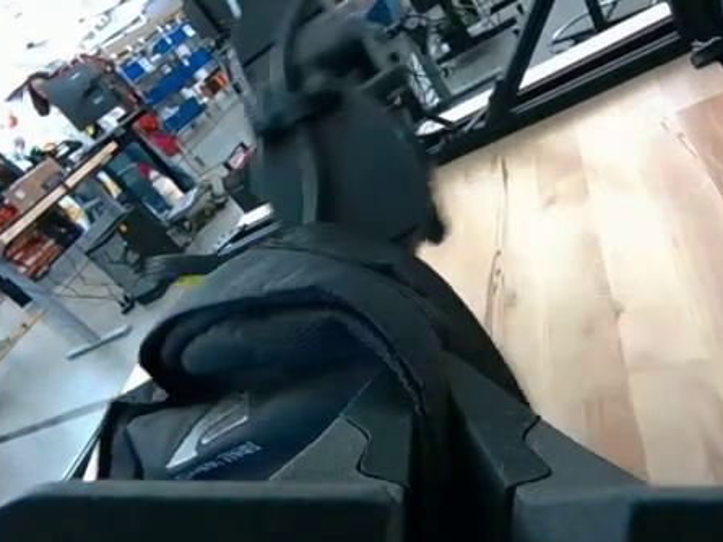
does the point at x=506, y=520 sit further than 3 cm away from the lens yep
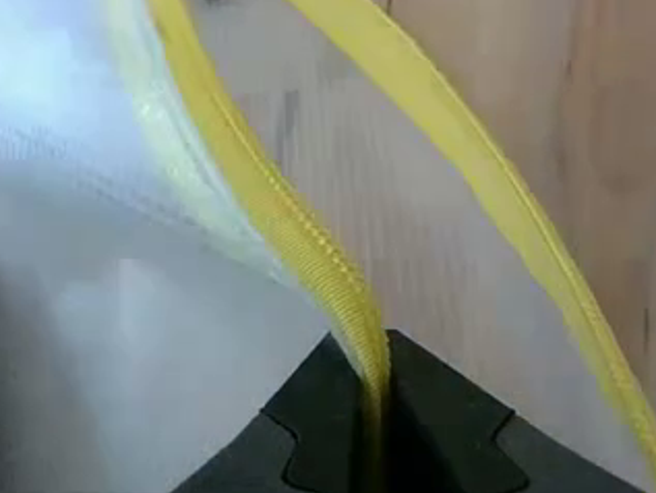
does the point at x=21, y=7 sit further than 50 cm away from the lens nope
